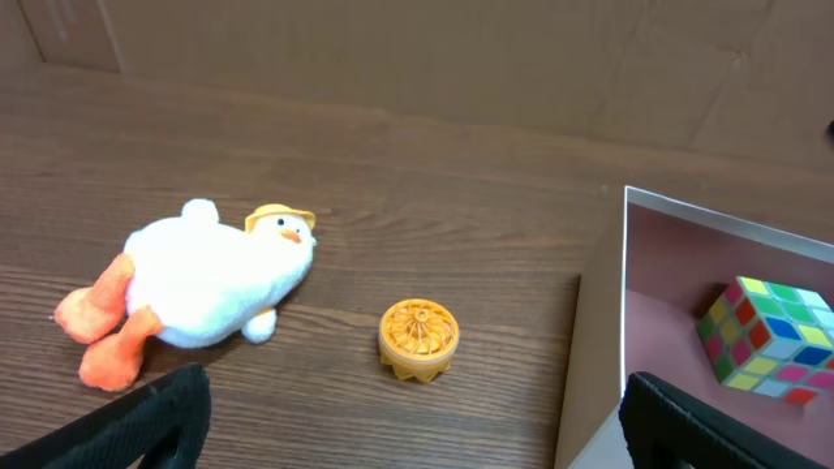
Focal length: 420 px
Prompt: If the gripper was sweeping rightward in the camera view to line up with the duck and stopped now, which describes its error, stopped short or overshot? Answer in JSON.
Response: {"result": "overshot"}

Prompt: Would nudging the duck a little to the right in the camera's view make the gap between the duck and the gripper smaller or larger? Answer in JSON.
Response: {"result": "smaller"}

